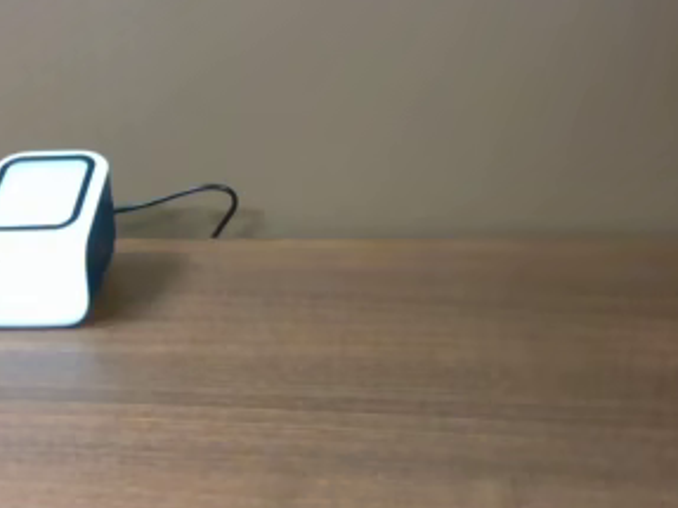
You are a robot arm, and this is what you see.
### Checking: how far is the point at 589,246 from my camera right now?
Roughly 0.617 m from the viewpoint.

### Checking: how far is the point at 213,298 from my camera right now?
Roughly 0.545 m from the viewpoint.

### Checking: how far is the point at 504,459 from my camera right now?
Roughly 0.390 m from the viewpoint.

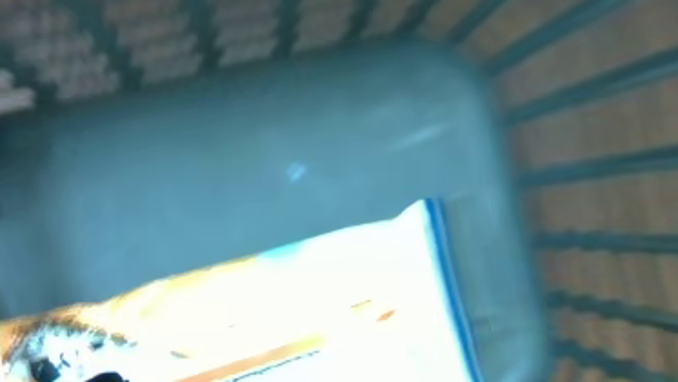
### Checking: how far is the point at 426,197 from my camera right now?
Roughly 0.319 m from the viewpoint.

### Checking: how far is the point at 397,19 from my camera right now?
Roughly 0.286 m from the viewpoint.

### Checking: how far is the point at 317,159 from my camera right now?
Roughly 0.314 m from the viewpoint.

